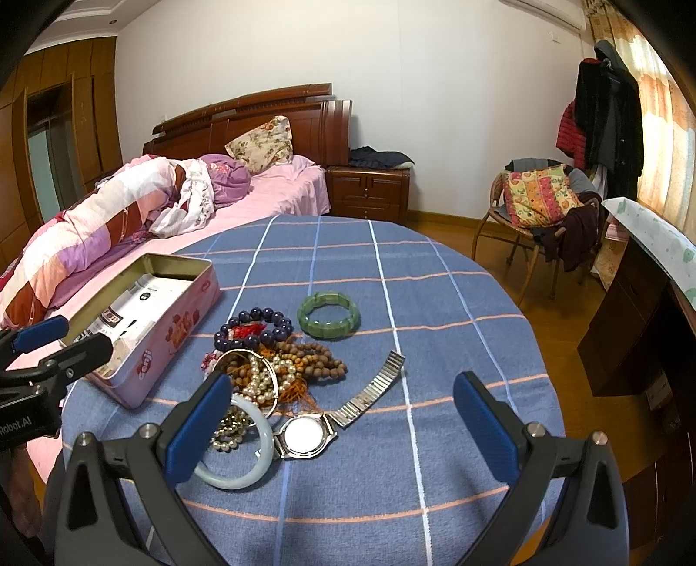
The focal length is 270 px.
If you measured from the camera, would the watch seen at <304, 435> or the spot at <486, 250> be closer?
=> watch seen at <304, 435>
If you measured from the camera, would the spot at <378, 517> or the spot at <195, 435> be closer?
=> spot at <195, 435>
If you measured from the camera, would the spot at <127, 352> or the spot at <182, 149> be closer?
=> spot at <127, 352>
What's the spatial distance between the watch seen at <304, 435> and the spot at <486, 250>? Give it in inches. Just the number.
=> 72.2
